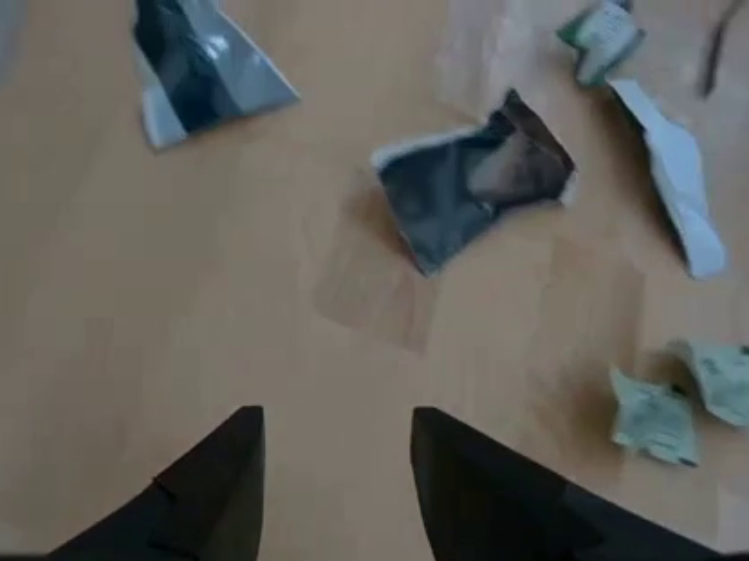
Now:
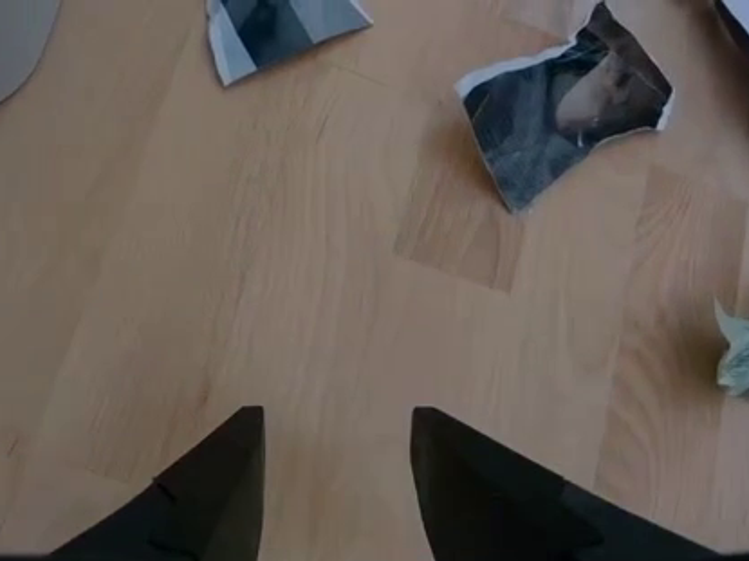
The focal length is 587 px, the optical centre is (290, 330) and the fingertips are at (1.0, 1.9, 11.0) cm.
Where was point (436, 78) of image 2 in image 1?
[357, 150]
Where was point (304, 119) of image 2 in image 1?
[231, 183]
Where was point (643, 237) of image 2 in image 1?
[548, 302]
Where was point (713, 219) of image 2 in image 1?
[613, 288]
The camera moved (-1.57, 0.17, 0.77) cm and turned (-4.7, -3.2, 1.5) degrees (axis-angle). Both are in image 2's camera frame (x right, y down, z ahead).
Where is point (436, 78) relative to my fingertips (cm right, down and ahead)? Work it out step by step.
Match in image 1: (357, 150)
Lens distortion: small
Corrected for the turn = (357, 150) rotated by (4.7, 3.2, -1.5) degrees = (387, 92)
Disparity in x = 387 - 436 = -49 px
Pixels from centre = 387 - 290 = 97 px
Depth = (focal length * move right - pixels from centre * move ahead) / disparity = (587 * (-1.57) - 97 * 0.77) / (-49) = (-921.59 - 74.69) / (-49) = -996.28 / (-49) = 20.3 cm
Right of the camera = (x - centre x) * depth / focal length = (436 - 290) * 20.3 / 587 = 5.0 cm
Down from the camera = (y - centre y) * depth / focal length = (78 - 330) * 20.3 / 587 = -8.7 cm
From the fingertips = (right, down, depth) - fingertips = (5.0, -8.7, 20.3) - (1.0, 1.9, 11.0) = (4.0, -10.6, 9.3) cm
Would closing now pinch that exact spot? no
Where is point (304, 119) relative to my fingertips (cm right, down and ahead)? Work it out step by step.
Match in image 1: (231, 183)
Lens distortion: small
Corrected for the turn = (231, 183) rotated by (4.7, 3.2, -1.5) degrees = (258, 133)
Disparity in x = 258 - 304 = -46 px
Pixels from centre = 258 - 290 = -32 px
Depth = (focal length * move right - pixels from centre * move ahead) / disparity = (587 * (-1.57) - (-32) * 0.77) / (-46) = (-921.59 - (-24.64)) / (-46) = -896.95 / (-46) = 19.5 cm
Right of the camera = (x - centre x) * depth / focal length = (304 - 290) * 19.5 / 587 = 0.5 cm
Down from the camera = (y - centre y) * depth / focal length = (119 - 330) * 19.5 / 587 = -7.0 cm
From the fingertips = (right, down, depth) - fingertips = (0.5, -7.0, 19.5) - (1.0, 1.9, 11.0) = (-0.5, -8.9, 8.5) cm
Would closing now pinch that exact spot? no
